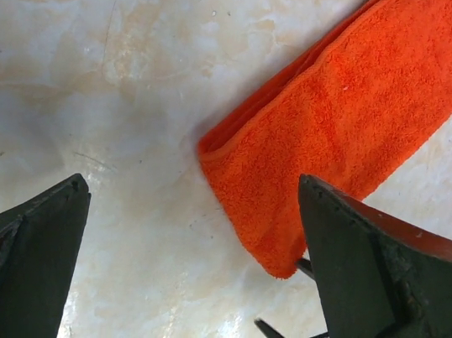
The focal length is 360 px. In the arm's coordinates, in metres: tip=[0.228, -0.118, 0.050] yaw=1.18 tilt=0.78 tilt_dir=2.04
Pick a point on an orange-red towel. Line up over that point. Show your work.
Orange-red towel: at (343, 115)
Spot straight below the gripper: (148, 154)
Error right in the picture ≈ 0.139 m
Error up in the picture ≈ 0.004 m
Picture right, in the arm's axes = (cos(yaw), sin(yaw)) = (cos(1.18), sin(1.18)) = (0.381, 0.925)
Picture up, in the arm's axes = (-sin(yaw), cos(yaw)) = (-0.925, 0.381)
Move = error right × picture right + error up × picture up = 0.139 × (0.381, 0.925) + 0.004 × (-0.925, 0.381) = (0.049, 0.130) m
Goal = tip + move = (0.228, -0.118) + (0.049, 0.130) = (0.277, 0.012) m
Length of the move = √(0.049² + 0.130²) = 0.139 m
Lined up before moving (within 0.02 m)? 0.139 ≥ 0.02, so no
